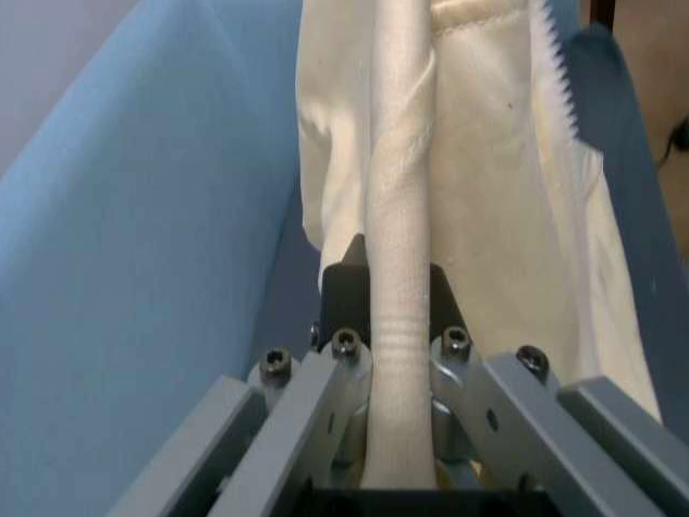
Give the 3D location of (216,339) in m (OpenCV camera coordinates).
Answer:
(-0.219, 0.103, 0.597)

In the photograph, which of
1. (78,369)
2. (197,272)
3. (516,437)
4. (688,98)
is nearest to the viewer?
(516,437)

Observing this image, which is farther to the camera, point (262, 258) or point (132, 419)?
point (262, 258)

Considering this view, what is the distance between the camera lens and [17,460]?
36.3cm

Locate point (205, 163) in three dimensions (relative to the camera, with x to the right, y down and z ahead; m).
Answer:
(-0.247, -0.126, 0.620)

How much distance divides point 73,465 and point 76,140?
312 mm

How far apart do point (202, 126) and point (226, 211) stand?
119 millimetres

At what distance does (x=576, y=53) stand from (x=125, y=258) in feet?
2.421

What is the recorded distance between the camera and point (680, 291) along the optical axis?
0.403m

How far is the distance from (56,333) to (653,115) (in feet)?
4.254

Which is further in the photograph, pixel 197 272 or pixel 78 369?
pixel 197 272

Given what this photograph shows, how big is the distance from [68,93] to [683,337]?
817 mm

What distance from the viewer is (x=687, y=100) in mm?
896

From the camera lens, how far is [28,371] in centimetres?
37.9

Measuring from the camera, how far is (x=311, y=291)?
2.171 feet

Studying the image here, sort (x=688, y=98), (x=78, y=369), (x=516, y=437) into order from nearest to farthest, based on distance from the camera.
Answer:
(x=516, y=437)
(x=78, y=369)
(x=688, y=98)

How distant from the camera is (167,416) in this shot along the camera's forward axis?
1.663 ft

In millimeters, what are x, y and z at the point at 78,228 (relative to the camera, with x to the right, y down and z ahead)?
(-339, -29, 442)

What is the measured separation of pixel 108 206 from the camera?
47.6cm

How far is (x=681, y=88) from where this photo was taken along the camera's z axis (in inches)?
35.98

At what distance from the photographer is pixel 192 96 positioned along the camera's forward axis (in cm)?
61.5

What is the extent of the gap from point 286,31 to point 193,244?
35.0cm

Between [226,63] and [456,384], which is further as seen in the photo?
[226,63]
